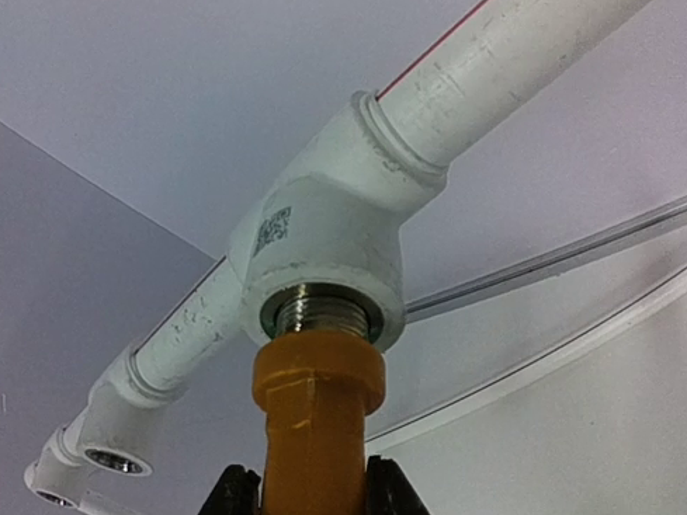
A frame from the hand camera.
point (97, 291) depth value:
685 millimeters
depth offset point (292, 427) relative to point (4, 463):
-425 millimeters
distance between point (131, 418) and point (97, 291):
570 millimeters
